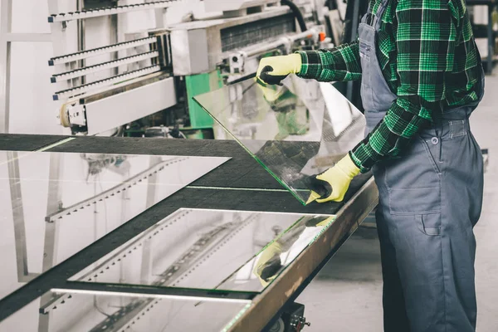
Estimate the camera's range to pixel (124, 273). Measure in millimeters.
2988
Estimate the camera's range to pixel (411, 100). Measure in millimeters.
3455
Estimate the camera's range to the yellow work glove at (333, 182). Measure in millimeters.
3560
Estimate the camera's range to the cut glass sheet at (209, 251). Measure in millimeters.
3113
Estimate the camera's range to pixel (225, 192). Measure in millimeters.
3681
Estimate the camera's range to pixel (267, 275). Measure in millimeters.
2955
